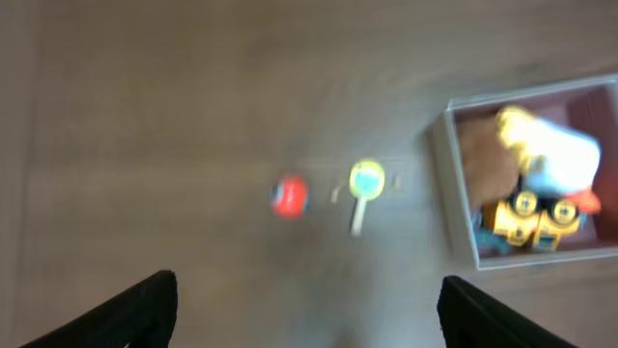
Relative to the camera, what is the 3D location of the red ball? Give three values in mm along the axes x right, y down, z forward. [-30, 32, 448]
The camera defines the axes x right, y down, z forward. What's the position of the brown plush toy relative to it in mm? [209, -12, 367]
